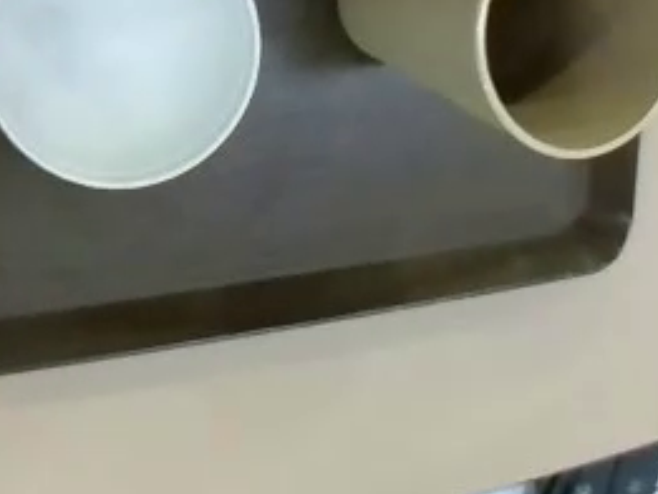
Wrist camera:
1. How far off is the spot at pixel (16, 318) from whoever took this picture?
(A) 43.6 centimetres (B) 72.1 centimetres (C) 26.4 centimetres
A
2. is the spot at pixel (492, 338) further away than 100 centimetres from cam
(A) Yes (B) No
B
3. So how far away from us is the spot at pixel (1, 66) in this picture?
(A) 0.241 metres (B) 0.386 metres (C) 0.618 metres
B
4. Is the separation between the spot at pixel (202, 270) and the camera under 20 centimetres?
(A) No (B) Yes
A
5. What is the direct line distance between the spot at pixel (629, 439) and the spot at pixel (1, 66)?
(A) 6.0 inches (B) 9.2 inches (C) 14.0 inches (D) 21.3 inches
D
